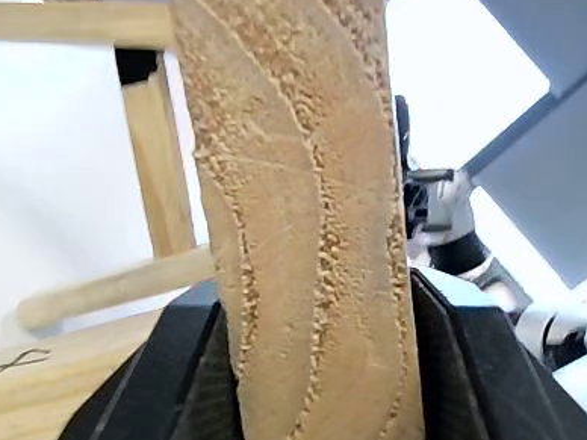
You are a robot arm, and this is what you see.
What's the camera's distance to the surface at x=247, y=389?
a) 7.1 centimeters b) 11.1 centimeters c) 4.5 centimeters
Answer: a) 7.1 centimeters
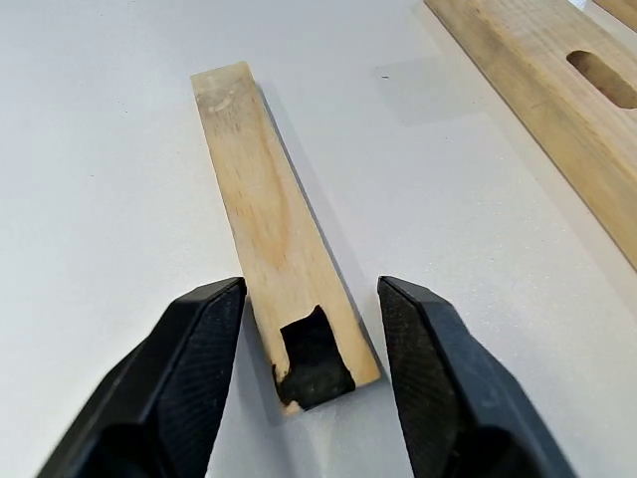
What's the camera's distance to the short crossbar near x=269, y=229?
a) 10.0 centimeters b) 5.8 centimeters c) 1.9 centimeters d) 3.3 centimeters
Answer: a) 10.0 centimeters
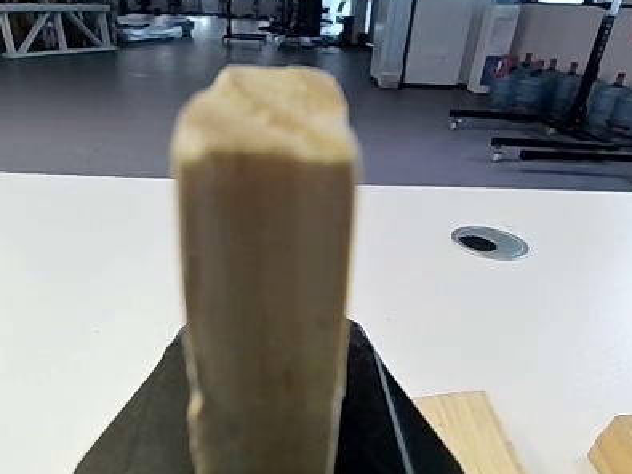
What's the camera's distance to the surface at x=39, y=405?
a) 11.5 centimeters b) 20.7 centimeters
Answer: b) 20.7 centimeters
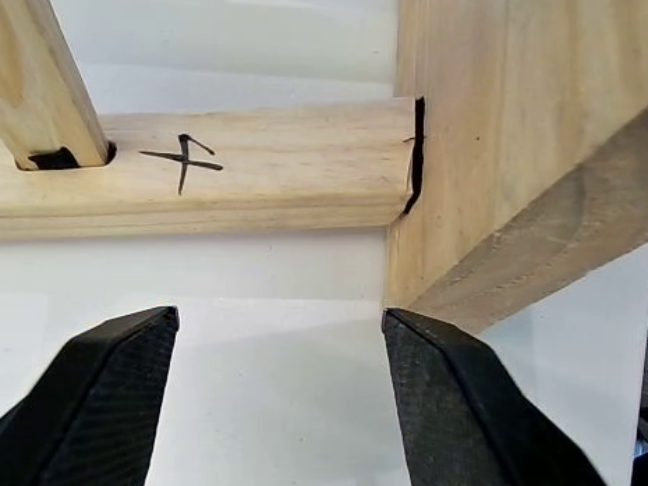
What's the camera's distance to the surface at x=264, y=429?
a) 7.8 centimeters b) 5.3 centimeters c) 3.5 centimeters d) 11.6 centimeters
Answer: d) 11.6 centimeters
